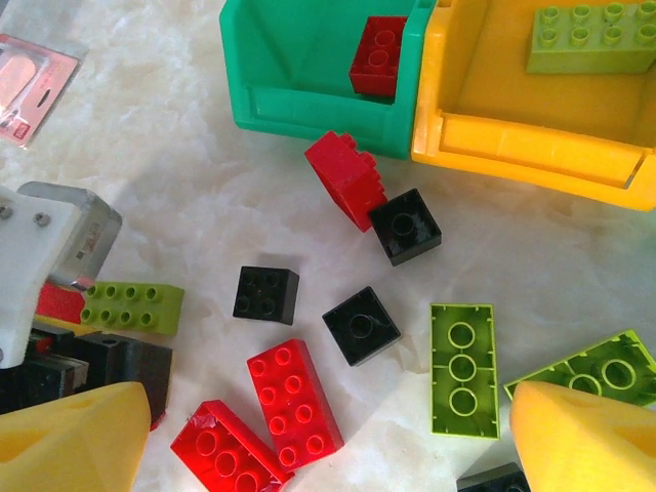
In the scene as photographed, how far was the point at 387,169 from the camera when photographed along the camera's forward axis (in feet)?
0.860

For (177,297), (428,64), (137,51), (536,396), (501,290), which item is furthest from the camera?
(137,51)

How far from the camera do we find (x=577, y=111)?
0.772ft

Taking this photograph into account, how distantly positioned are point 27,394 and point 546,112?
0.297 m

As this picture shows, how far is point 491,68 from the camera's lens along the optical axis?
0.844 ft

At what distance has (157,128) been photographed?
32.7cm

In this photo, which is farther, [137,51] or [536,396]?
[137,51]

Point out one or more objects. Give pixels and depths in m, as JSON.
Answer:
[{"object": "yellow bin", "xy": [513, 113], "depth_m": 0.245}, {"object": "lime lego", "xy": [595, 39], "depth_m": 0.225}, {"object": "red lego", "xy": [377, 53], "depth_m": 0.259}]

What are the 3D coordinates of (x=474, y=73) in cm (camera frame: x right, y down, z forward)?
(9.4, -11.4, 25.9)

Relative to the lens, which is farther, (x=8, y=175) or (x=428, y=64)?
(x=8, y=175)

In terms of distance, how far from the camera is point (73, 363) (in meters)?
0.165

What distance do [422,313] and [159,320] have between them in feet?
0.533

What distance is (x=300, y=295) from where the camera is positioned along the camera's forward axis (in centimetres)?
25.5

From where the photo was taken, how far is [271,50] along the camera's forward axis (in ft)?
0.873

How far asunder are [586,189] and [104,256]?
235mm

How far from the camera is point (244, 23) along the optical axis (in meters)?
0.237

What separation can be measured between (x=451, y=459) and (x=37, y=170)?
394mm

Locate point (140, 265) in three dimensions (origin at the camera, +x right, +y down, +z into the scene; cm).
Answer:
(-13.7, 1.1, 29.3)
